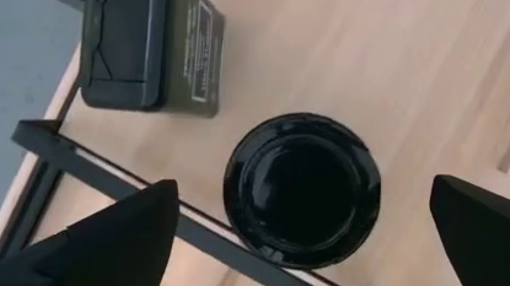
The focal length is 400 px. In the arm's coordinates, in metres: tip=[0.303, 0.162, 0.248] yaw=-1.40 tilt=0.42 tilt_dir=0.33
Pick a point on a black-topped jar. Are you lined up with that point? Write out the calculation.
Black-topped jar: at (301, 178)
Where the gripper would land: (312, 194)
Error right in the picture ~ -0.003 m
Error up in the picture ~ 0.005 m
Picture right, in the arm's axes = (cos(yaw), sin(yaw)) = (cos(-1.40), sin(-1.40)) = (0.170, -0.985)
Picture up, in the arm's axes = (-sin(yaw), cos(yaw)) = (0.985, 0.170)
Move = error right * picture right + error up * picture up = -0.003 * (0.170, -0.985) + 0.005 * (0.985, 0.170) = (0.004, 0.004) m
Target = tip + move = (0.303, 0.162) + (0.004, 0.004) = (0.307, 0.166) m
Distance to move = sqrt(0.004**2 + 0.004**2) = 0.006 m
Lined up (within 0.02 m)? 0.006 < 0.02, so yes
